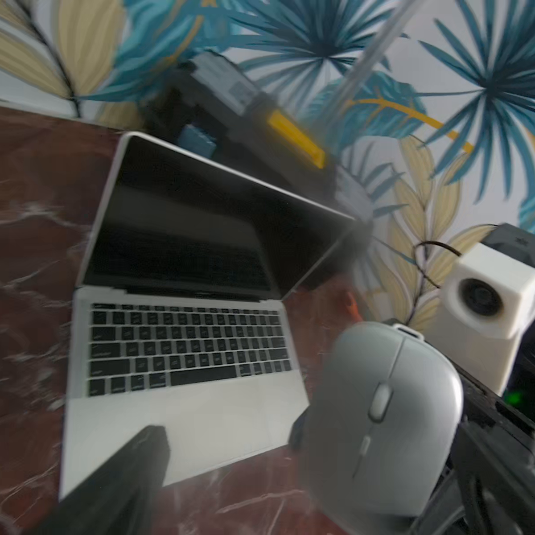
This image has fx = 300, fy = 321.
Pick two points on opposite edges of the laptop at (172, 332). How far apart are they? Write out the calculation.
Physical span: about 31.5 cm
Edge pixels: (73, 307), (297, 364)
Span in pixels = sqrt((297 - 73)^2 + (364 - 307)^2) = 231 px
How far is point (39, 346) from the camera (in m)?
0.30
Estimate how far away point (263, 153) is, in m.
0.46
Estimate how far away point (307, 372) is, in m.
0.52
